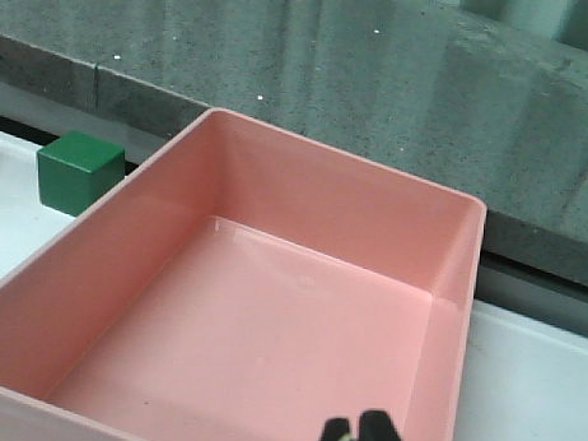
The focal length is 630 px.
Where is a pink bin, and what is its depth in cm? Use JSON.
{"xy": [103, 440], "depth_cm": 27.2}
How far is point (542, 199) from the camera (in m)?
0.561
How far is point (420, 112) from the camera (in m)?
0.646
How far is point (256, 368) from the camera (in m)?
0.442
